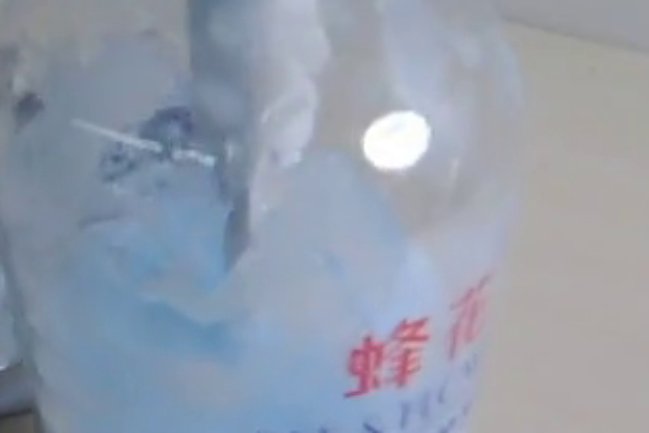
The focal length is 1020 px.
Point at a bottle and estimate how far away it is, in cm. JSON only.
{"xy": [246, 121], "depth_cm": 13.7}
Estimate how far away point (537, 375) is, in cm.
35.8
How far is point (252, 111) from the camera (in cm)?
13.7
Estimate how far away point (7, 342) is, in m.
0.354
